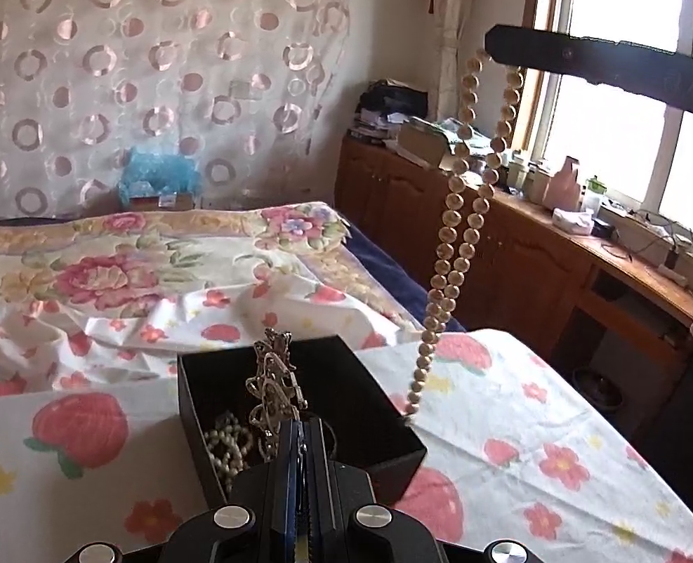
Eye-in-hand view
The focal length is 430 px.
From the lens, the point at x=601, y=228 is about 4.7 ft away.
A straight line from the point at x=220, y=335 to the point at x=601, y=228 would be 4.6 ft long.
In the real scene, the point at x=645, y=361 and the point at x=635, y=303 are separated by 1.2 ft, point to point.
The z-distance from the camera to the point at x=645, y=361 is 4.4 ft.
From the lens, the point at x=334, y=128 is about 7.3 ft away.
Comparing how far the point at x=240, y=557 and the point at x=220, y=335 are from the camera, the nearer is the point at x=240, y=557.
The segment joining the point at x=158, y=161 and the point at x=240, y=557 has a length of 6.8 ft.
From the lens, the point at x=158, y=161 is about 6.0 ft away.
